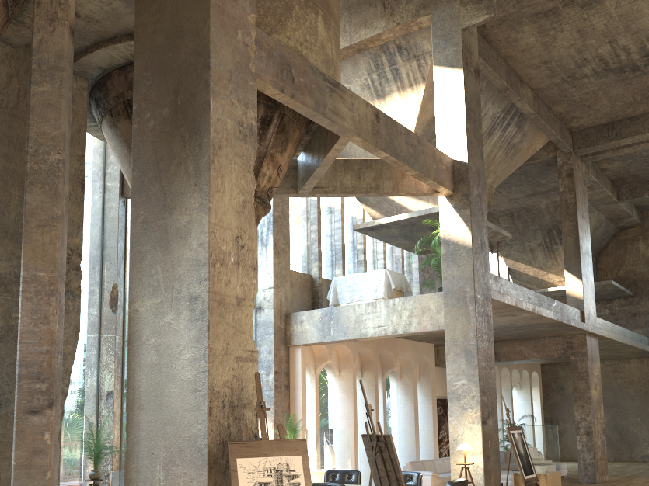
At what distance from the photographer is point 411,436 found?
58.4 feet

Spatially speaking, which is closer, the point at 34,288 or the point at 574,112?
the point at 34,288

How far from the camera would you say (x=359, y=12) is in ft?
48.1

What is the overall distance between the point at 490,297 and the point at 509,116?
649 cm

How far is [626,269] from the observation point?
26.1 metres

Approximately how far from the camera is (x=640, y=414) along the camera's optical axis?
24593 millimetres

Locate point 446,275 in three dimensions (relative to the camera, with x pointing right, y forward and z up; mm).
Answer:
(2180, 12191, -579)

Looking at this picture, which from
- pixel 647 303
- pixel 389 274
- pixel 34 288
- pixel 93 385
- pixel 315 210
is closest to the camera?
pixel 34 288

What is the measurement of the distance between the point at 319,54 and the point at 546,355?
461 inches

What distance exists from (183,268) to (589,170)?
17.2 metres

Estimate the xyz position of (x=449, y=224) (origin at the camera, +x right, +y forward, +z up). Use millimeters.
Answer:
(2249, 12371, 318)

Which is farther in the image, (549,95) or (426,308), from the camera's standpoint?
(549,95)

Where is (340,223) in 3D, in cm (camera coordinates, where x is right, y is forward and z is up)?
(40, 1694, 47)

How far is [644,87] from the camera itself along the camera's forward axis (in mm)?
16577

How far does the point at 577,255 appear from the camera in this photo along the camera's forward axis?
715 inches

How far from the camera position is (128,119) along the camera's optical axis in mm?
9468

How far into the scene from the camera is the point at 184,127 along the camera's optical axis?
6.45 meters

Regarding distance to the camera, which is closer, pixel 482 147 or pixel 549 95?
pixel 482 147

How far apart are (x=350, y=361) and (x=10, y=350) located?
917cm

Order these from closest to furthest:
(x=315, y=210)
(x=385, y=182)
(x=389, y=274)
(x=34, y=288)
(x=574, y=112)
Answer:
(x=34, y=288) < (x=385, y=182) < (x=389, y=274) < (x=315, y=210) < (x=574, y=112)

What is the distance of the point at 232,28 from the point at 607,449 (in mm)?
23716

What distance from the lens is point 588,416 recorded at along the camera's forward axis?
17.1 metres

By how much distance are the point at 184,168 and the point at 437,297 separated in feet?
24.1
